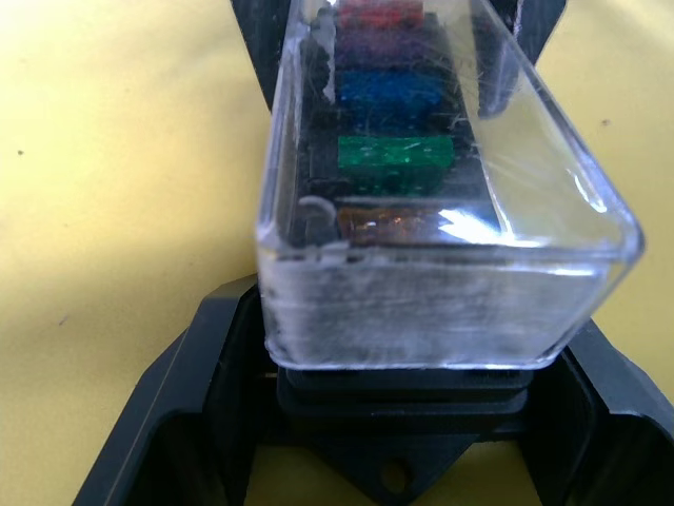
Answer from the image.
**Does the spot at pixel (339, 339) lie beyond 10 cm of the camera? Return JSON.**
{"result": false}

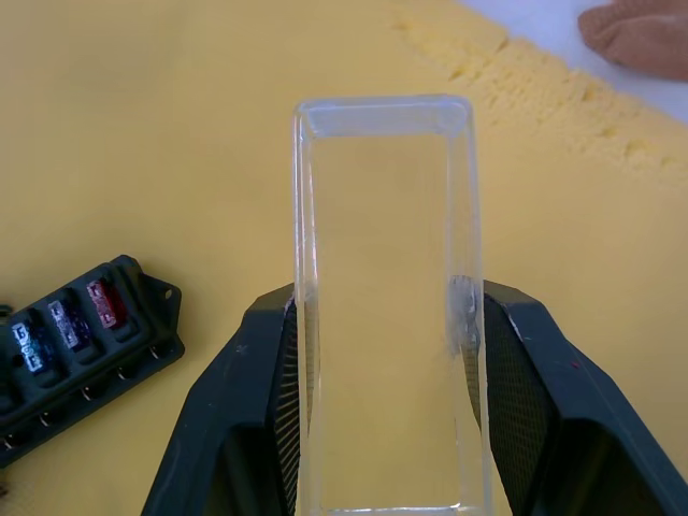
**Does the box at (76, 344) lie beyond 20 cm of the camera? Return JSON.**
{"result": false}

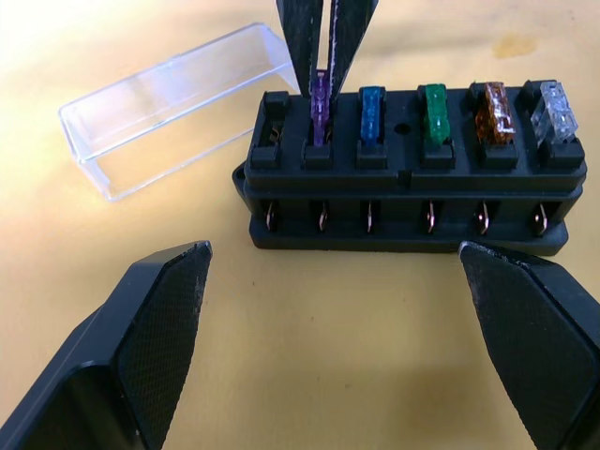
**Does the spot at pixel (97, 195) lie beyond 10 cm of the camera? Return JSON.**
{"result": true}

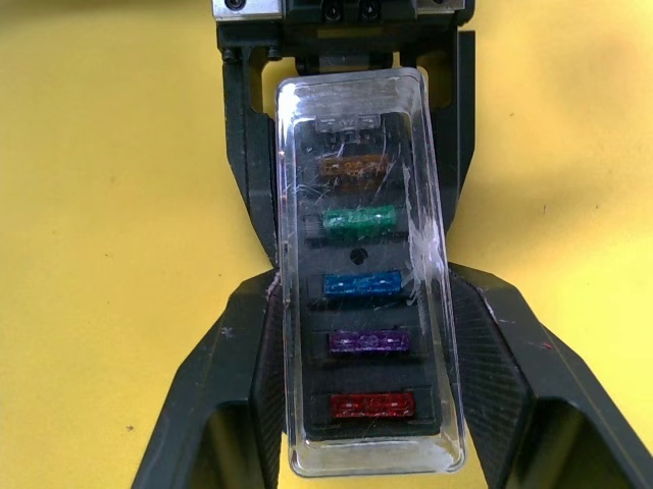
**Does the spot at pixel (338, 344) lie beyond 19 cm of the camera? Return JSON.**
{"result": false}

